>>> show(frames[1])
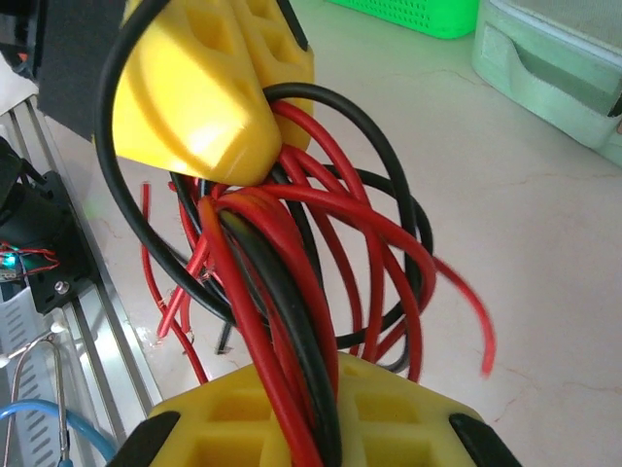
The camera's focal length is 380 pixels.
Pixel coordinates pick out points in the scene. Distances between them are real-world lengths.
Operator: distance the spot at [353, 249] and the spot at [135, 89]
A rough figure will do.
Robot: 11 inches.
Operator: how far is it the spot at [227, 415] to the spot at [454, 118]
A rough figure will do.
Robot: 14 inches.
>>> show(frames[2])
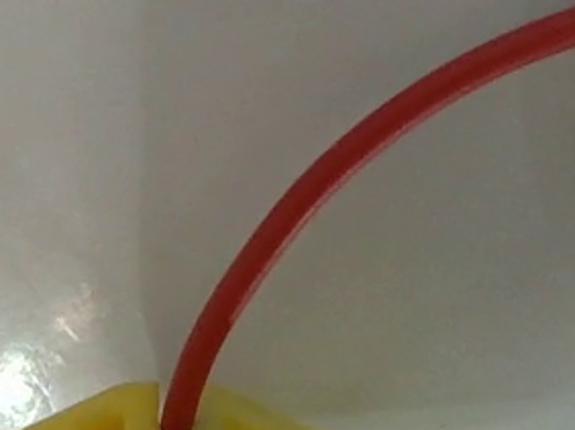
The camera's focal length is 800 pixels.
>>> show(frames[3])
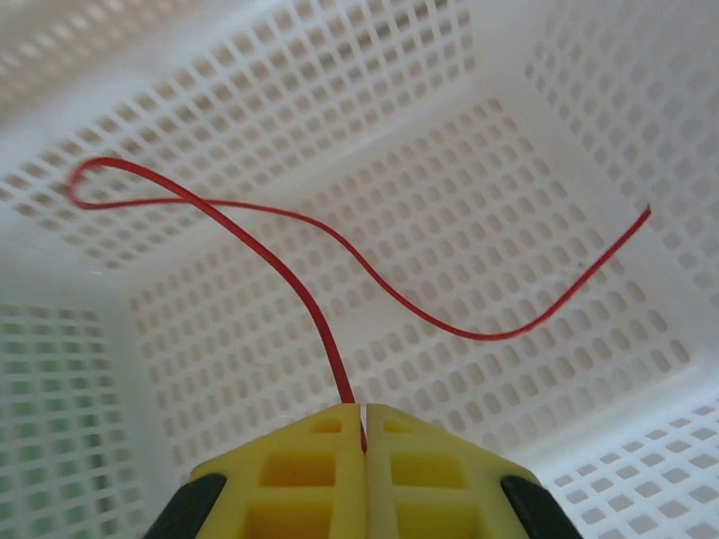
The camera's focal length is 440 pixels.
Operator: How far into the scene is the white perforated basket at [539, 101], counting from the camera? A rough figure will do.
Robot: 9 inches.
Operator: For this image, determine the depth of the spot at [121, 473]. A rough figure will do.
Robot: 9 inches.
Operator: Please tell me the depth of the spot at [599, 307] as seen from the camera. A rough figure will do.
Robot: 8 inches.
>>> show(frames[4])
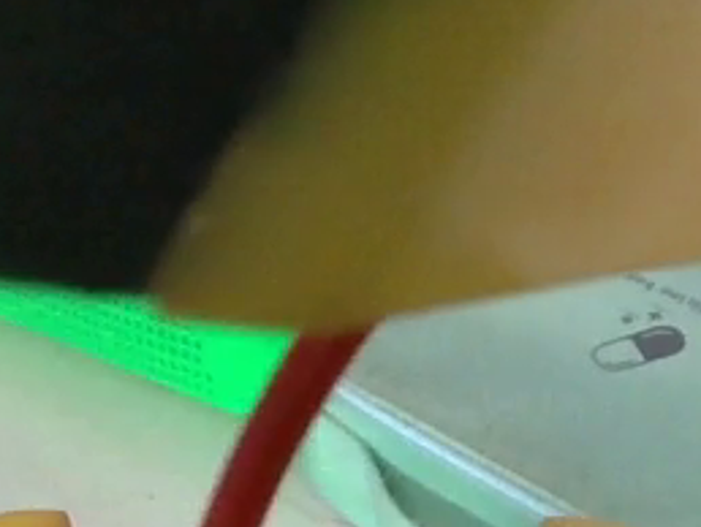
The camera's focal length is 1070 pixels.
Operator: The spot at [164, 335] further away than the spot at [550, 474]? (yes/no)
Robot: Yes.
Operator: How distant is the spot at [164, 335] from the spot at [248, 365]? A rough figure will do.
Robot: 2 inches.
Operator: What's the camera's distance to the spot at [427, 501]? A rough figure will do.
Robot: 16 inches.
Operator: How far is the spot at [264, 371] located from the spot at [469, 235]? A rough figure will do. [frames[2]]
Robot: 1 inch.
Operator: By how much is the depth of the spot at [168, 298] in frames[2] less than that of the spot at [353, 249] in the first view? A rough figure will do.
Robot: 9 inches.
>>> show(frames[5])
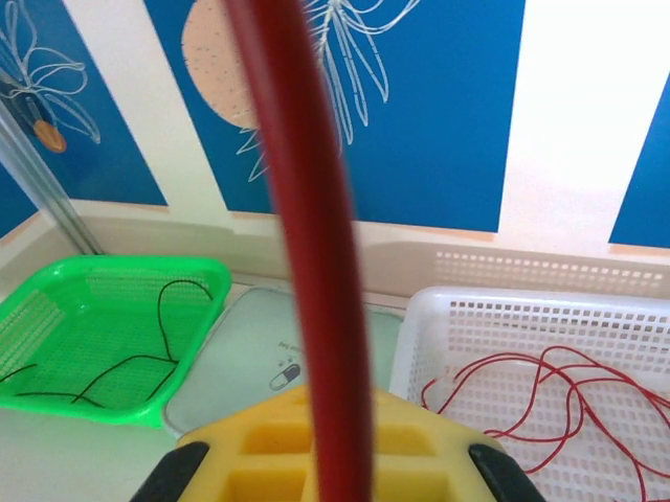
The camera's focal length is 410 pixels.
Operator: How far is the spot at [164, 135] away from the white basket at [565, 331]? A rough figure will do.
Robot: 24 inches.
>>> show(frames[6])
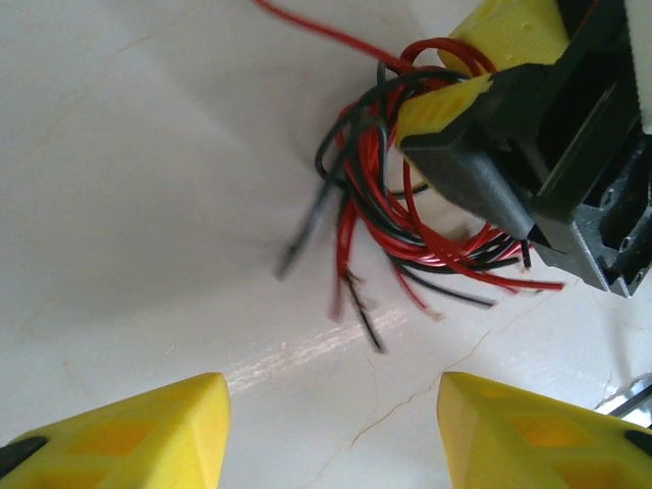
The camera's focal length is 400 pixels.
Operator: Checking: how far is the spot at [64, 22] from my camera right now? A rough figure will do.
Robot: 5 inches.
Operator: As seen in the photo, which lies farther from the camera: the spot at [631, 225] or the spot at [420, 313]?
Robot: The spot at [420, 313].
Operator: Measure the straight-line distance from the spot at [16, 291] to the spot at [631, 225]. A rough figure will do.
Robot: 7 inches.
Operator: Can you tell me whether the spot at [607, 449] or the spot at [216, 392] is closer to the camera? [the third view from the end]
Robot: The spot at [607, 449].
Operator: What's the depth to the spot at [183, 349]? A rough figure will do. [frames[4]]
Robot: 20 inches.
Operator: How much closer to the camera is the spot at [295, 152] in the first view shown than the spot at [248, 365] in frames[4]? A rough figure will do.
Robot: 16 inches.
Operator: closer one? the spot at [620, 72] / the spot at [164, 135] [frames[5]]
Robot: The spot at [620, 72].
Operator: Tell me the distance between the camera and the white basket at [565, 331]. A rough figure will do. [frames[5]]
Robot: 19 inches.
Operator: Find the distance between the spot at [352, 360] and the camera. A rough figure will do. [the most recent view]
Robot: 7 inches.
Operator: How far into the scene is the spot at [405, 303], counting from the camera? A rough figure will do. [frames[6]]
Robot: 8 inches.
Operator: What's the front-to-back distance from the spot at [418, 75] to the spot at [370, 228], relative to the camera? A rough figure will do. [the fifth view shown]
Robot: 7 inches.
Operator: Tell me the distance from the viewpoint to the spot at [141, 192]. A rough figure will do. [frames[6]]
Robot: 6 inches.
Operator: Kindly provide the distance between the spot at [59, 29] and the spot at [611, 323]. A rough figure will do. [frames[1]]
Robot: 13 inches.
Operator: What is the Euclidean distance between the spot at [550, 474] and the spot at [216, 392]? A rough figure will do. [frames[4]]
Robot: 8 inches.
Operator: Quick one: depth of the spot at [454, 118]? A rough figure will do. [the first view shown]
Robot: 15 inches.
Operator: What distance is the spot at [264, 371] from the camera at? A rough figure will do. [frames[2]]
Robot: 4 inches.
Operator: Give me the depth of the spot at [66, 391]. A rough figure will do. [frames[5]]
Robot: 24 inches.
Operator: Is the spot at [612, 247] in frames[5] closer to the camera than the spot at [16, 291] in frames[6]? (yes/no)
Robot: No.
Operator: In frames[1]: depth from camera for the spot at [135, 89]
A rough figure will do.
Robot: 3 inches.
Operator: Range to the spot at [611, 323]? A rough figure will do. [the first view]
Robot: 10 inches.
